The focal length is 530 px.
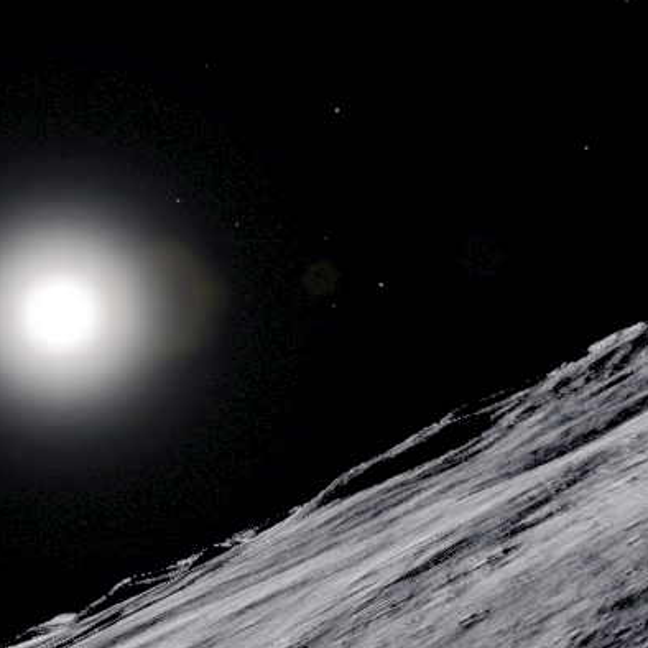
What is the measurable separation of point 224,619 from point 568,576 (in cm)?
3551

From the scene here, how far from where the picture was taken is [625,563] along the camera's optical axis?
13.0 meters

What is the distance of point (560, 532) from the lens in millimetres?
18712

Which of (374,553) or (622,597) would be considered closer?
(622,597)

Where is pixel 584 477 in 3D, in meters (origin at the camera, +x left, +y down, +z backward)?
(-13.54, 7.82, -26.44)

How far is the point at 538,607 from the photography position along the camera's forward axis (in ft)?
43.6

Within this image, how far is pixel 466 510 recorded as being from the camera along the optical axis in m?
36.8

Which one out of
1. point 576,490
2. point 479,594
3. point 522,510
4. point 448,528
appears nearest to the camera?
point 479,594

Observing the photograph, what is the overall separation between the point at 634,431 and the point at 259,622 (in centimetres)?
2751

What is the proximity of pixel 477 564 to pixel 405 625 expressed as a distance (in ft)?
13.7

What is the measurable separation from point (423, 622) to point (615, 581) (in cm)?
675

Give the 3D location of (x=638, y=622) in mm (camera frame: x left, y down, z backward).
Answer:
(-6137, 5711, -10085)

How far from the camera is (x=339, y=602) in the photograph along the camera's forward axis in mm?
27343

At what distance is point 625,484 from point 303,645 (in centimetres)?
1434

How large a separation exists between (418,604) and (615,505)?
25.5 ft

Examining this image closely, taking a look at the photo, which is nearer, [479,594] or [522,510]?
[479,594]

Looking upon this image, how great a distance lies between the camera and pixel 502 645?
40.7ft

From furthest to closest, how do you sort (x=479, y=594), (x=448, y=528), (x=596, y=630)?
1. (x=448, y=528)
2. (x=479, y=594)
3. (x=596, y=630)

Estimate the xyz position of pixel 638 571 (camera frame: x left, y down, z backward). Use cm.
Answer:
(-745, 576, -1213)

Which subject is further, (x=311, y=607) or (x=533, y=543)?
(x=311, y=607)

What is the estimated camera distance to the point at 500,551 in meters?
20.4

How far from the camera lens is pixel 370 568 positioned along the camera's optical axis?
32729mm

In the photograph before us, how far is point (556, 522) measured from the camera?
801 inches
